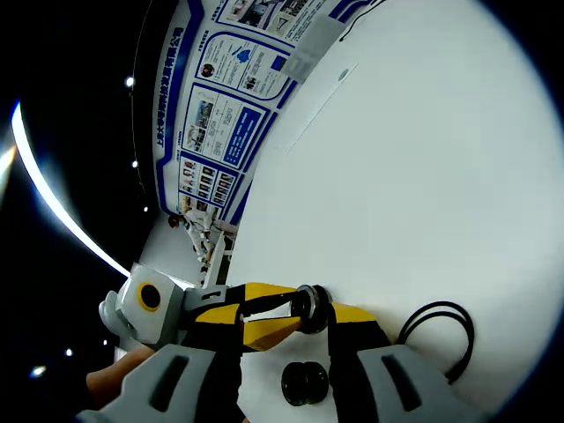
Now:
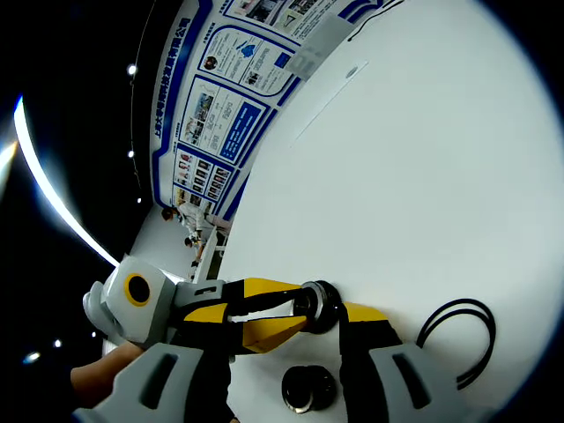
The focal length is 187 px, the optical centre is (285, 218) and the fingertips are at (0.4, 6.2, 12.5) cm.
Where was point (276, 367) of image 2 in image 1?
[277, 363]
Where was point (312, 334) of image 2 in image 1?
[306, 333]
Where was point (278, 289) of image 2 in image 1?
[275, 292]
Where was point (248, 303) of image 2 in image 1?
[252, 305]
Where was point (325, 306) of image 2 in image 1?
[318, 307]
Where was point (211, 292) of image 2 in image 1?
[216, 296]
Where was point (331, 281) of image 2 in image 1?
[323, 285]
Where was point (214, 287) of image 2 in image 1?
[219, 292]
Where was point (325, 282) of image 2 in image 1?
[318, 285]
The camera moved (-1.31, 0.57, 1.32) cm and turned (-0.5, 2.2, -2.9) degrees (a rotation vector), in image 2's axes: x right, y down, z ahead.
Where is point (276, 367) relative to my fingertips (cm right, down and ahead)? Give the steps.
In image 1: (277, 363)
Lens distortion: too large to triangulate
Estimated depth ≈ 14.8 cm
Right of the camera ≈ -1.0 cm
Down from the camera ≈ 15.5 cm
Offset = (right, down, depth) - fingertips = (-1.0, 15.5, 14.8) - (0.4, 6.2, 12.5) = (-1.4, 9.3, 2.3) cm
Between the fingers? no
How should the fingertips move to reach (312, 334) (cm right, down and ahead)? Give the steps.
In image 1: (306, 333)
Lens distortion: too large to triangulate
Estimated depth ≈ 13.5 cm
Right of the camera ≈ 2.3 cm
Down from the camera ≈ 9.8 cm
Offset = (right, down, depth) - fingertips = (2.3, 9.8, 13.5) - (0.4, 6.2, 12.5) = (1.9, 3.6, 1.0) cm
Between the fingers? no
